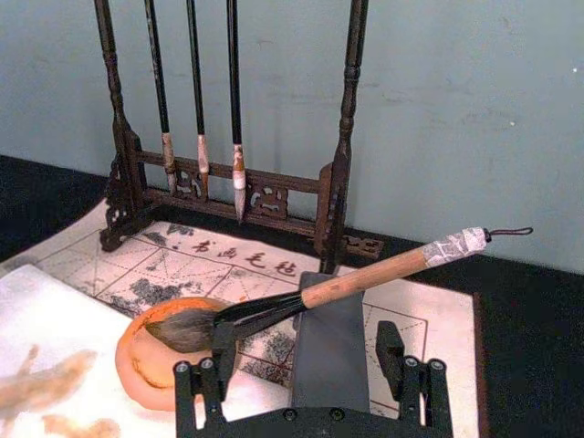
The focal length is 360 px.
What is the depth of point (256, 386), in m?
0.262
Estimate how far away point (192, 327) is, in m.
0.259
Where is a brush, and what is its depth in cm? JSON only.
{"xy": [366, 276], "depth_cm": 21.3}
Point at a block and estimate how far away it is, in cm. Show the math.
Location: (328, 351)
Opposite edges: (294, 355), (365, 352)
Apparent size = √((365 - 294)² + (355 - 352)²) = 71 px
Actual size ≈ 4.4 cm
Depth = focal length × actual size / apparent size = 360 × 4.4 / 71 = 22.3 cm
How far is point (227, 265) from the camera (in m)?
0.390
